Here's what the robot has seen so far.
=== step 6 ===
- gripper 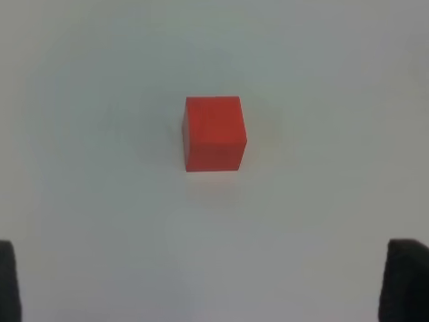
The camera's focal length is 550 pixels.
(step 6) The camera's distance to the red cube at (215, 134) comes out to 15 inches.
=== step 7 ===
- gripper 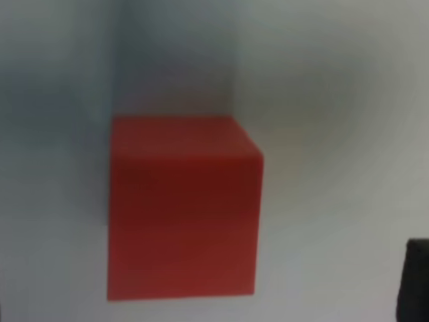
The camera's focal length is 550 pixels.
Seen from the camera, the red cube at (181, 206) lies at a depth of 6 inches.
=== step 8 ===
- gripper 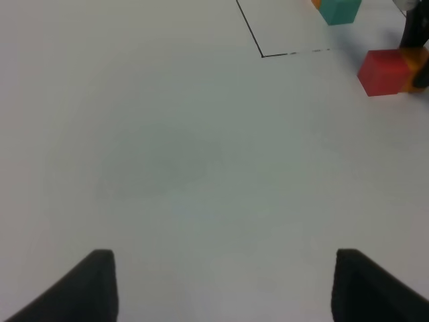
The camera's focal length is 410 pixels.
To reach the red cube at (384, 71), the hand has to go right.
